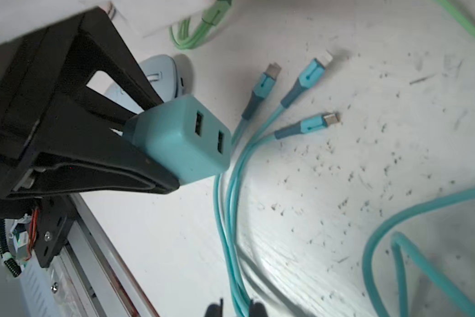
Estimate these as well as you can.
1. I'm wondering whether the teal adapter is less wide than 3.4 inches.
yes
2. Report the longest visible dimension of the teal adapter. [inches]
1.9 inches
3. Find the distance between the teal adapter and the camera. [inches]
5.4 inches
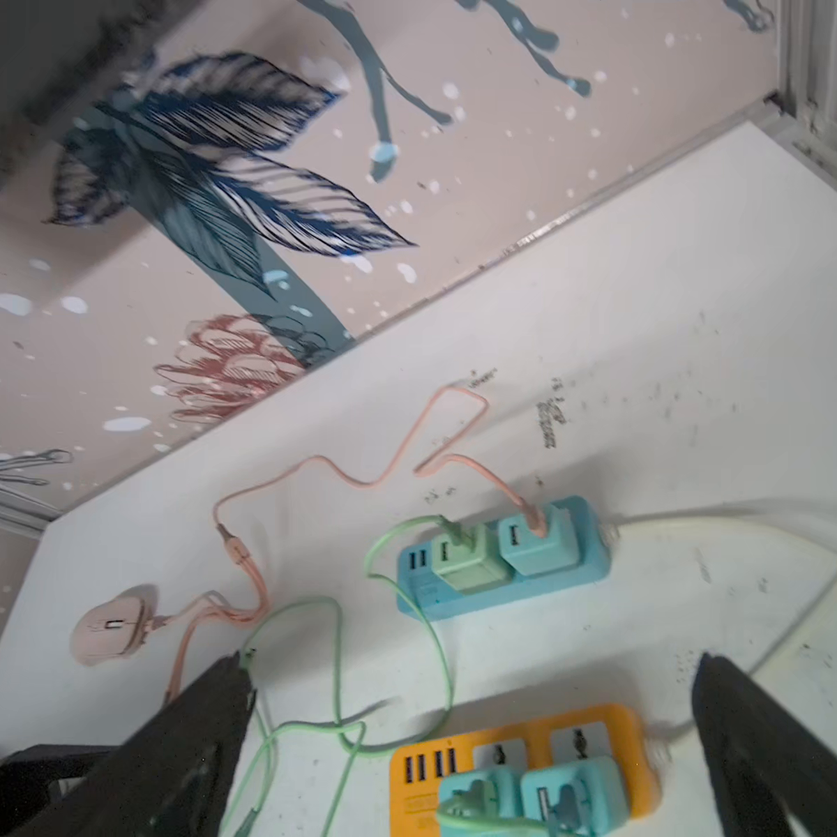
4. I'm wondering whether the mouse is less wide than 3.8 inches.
yes
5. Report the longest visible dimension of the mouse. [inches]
3.6 inches
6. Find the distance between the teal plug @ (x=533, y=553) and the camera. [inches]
11.2 inches
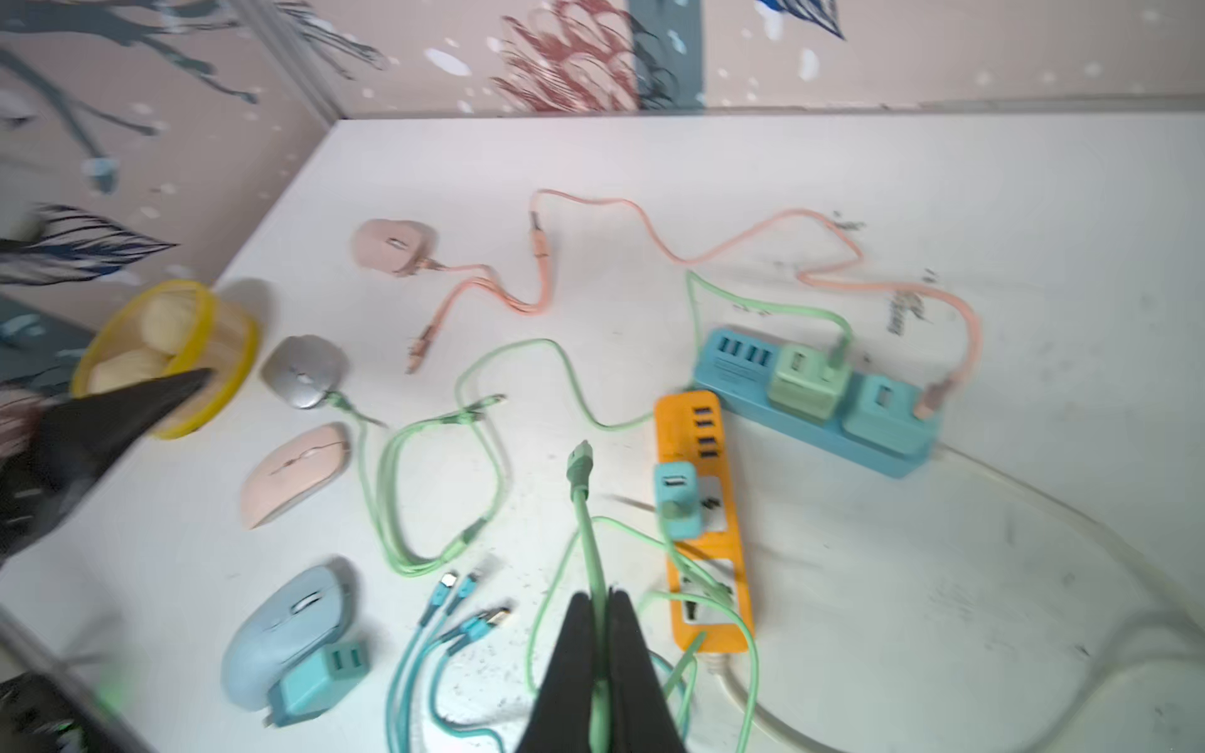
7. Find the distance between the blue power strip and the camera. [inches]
12.6 inches
